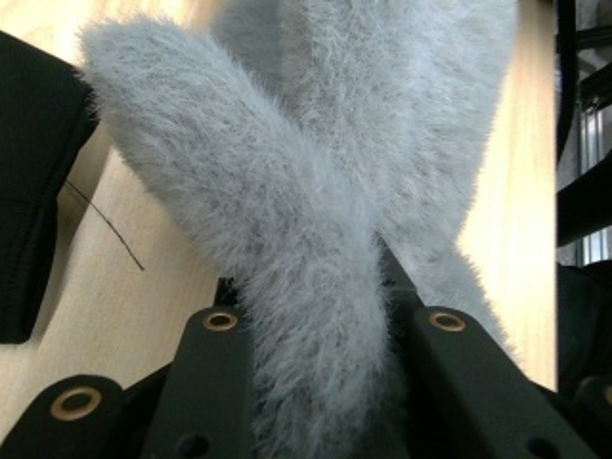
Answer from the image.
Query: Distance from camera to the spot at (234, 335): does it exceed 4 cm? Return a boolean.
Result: true
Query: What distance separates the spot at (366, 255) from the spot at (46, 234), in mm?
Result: Estimated: 96 mm.
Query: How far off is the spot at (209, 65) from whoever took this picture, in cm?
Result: Depth: 8.1 cm.
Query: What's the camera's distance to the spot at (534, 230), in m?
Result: That's 0.207 m.
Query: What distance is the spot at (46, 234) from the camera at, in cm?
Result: Estimated at 11.8 cm.
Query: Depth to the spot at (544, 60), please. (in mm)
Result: That's 246 mm.
